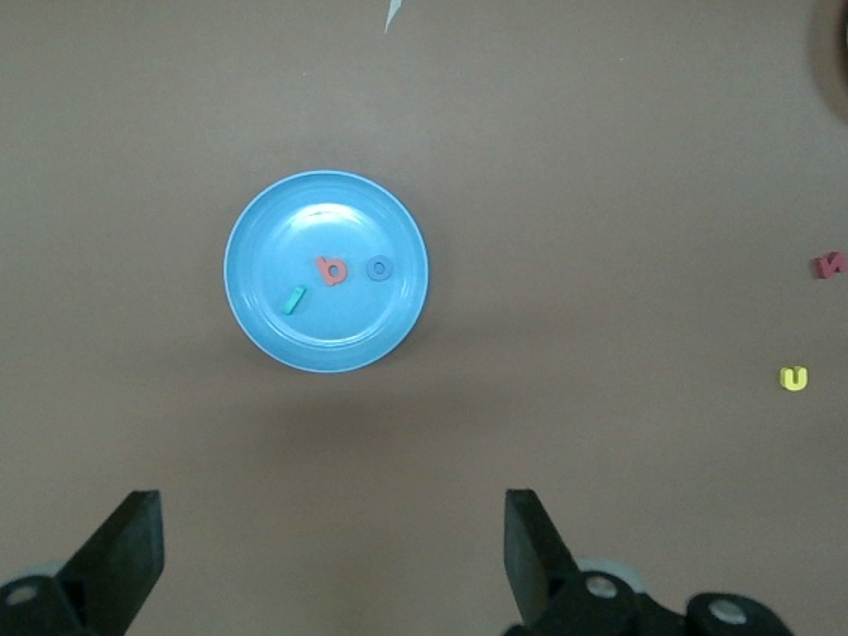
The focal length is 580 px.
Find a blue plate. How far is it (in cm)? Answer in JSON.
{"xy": [326, 257], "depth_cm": 58.1}
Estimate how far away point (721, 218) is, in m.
0.59
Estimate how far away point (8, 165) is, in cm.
56.9
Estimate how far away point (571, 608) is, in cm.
9.9
